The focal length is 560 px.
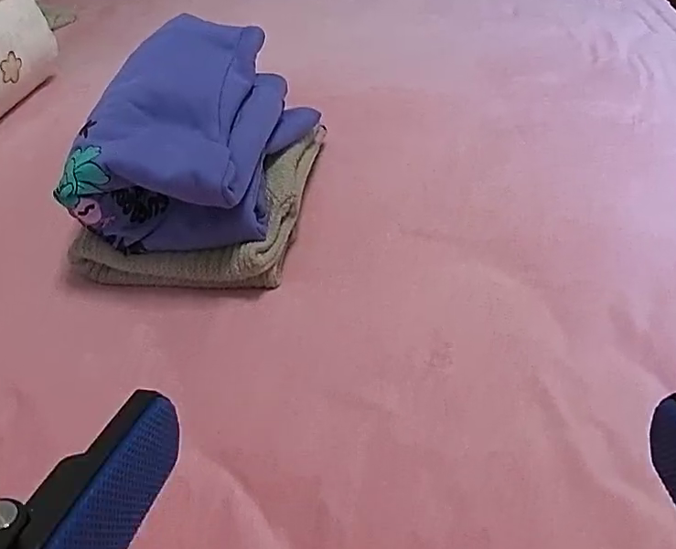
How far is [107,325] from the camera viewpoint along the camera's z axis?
0.530 m

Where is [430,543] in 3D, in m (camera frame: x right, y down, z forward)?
(0.060, 0.191, 0.361)

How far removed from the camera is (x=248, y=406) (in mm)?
457

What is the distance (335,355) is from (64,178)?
30.8 centimetres

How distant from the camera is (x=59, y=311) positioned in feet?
1.787

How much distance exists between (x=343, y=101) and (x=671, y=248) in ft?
1.720

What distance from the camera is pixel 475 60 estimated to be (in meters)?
0.946

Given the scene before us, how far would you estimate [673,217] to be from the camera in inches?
23.15

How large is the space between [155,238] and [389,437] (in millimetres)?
300

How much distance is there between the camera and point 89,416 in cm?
45.3

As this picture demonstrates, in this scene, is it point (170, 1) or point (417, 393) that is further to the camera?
point (170, 1)

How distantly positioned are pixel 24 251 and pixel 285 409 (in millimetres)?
401

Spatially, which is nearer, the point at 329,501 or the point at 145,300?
the point at 329,501

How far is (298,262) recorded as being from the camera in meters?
0.579

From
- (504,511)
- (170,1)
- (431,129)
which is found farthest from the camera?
(170,1)

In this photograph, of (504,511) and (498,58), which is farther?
(498,58)

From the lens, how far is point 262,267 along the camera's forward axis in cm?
52.9

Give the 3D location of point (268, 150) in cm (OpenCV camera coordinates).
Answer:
(-7.6, -13.1, 59.0)

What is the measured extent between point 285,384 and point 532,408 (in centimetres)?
20.6

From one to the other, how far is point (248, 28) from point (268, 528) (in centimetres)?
52.6

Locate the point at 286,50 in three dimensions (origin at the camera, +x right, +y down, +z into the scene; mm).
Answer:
(-105, -424, 1015)

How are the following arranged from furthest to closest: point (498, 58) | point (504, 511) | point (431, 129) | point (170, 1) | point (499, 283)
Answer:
point (170, 1) > point (498, 58) > point (431, 129) > point (499, 283) > point (504, 511)

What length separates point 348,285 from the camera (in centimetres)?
55.1
